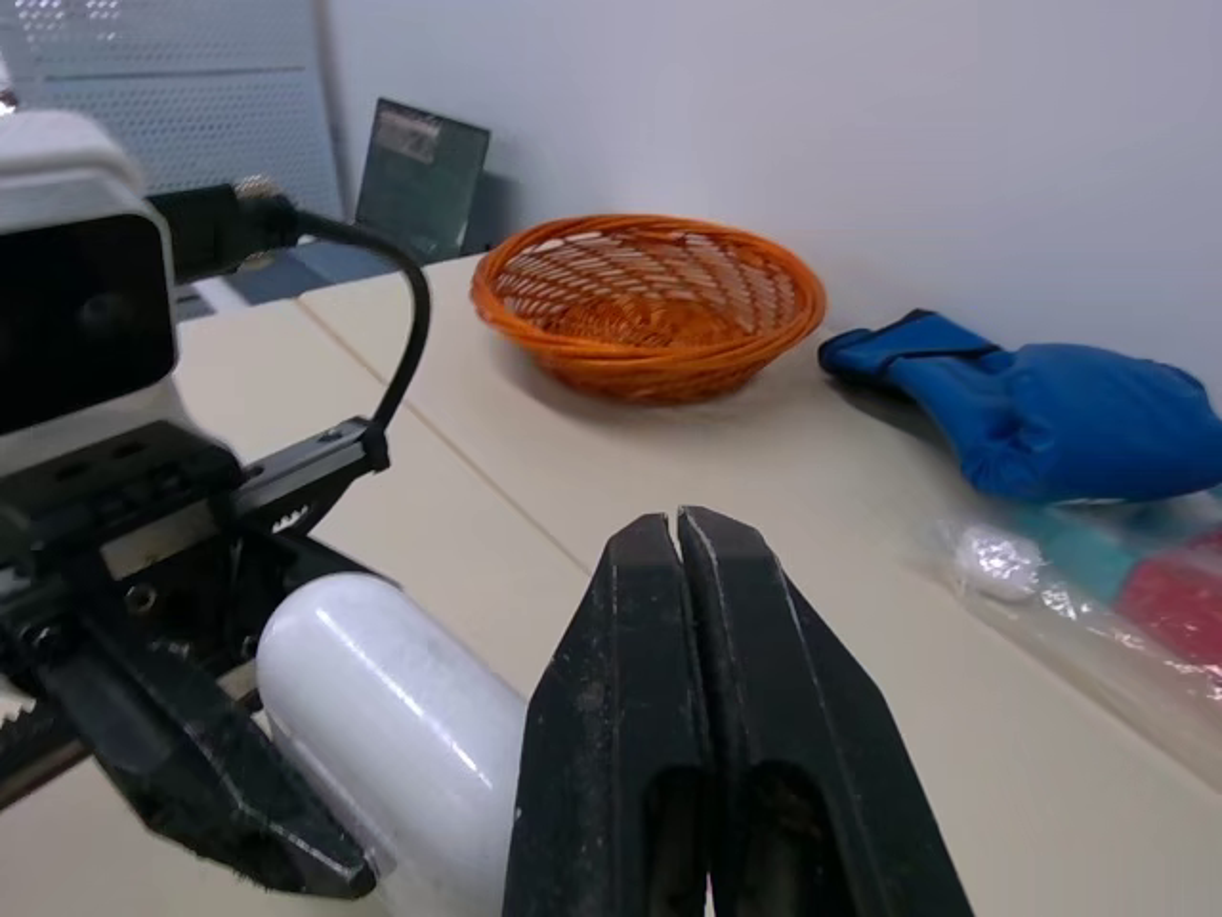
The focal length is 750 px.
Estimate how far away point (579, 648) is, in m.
0.069
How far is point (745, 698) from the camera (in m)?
0.062
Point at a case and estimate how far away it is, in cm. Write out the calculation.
Position in the image: (394, 734)
Opposite edges: (338, 818), (479, 660)
Span in pixels = √((479 - 338)² + (818 - 660)²) = 212 px
Actual span ≈ 2.6 cm
Depth = focal length · actual span / span in pixels = 750 · 2.6 / 212 = 9.2 cm
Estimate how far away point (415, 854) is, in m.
0.084
